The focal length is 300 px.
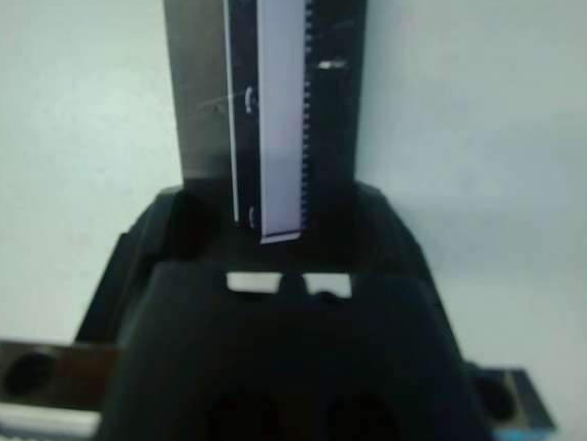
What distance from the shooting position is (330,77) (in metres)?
0.087

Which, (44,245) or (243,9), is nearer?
(243,9)

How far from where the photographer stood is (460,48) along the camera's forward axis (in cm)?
11.7

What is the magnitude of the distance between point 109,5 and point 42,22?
2.6 centimetres

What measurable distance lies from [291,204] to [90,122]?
8.7 cm

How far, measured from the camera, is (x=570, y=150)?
126 millimetres

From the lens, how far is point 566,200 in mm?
129

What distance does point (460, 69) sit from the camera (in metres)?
0.118

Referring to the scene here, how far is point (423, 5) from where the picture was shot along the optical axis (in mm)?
114

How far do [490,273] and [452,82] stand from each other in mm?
77

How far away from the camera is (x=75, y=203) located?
117 mm

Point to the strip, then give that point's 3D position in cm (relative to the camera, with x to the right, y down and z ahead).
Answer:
(285, 99), at (-0.2, -3.5, 8.8)

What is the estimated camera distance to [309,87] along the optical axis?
0.286 ft

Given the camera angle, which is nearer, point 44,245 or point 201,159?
point 201,159

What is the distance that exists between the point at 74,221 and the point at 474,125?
0.163 meters

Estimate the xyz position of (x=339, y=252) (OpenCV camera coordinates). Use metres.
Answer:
(0.015, 0.011, 0.104)

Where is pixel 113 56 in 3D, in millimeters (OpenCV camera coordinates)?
(-69, -63, 110)

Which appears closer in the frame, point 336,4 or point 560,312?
point 336,4
